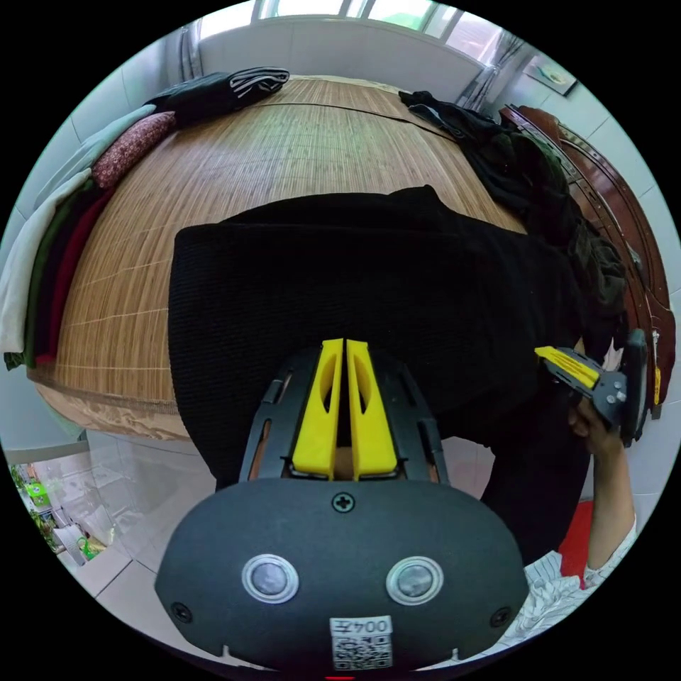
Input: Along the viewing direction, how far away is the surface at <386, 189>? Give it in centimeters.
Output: Roughly 30.4 cm.
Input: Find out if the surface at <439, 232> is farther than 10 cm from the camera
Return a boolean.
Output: true
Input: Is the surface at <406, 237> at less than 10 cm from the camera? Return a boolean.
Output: false
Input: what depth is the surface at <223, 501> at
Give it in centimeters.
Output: Somewhere near 4.2 cm.
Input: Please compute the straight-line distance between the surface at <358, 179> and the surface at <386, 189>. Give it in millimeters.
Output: I get 56 mm.
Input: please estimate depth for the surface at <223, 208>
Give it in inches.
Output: I'd say 9.6 in.
